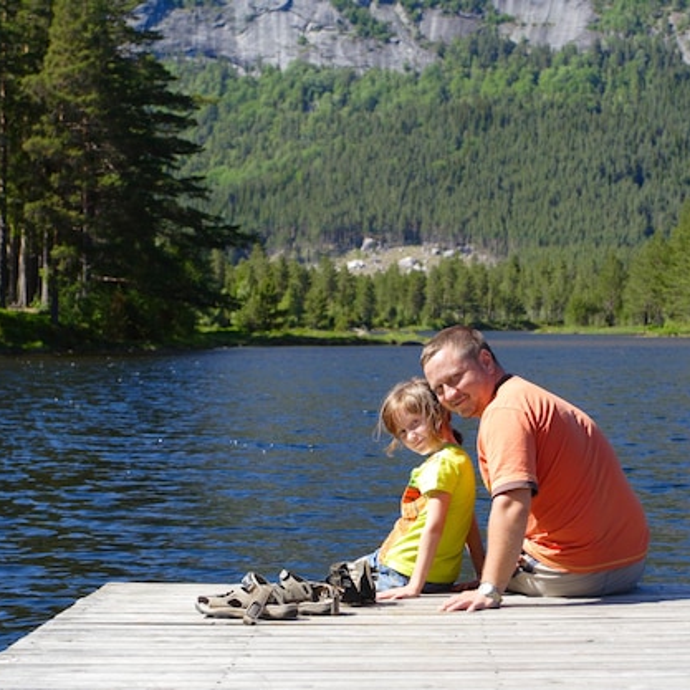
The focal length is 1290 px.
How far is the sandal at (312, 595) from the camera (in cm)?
821.1
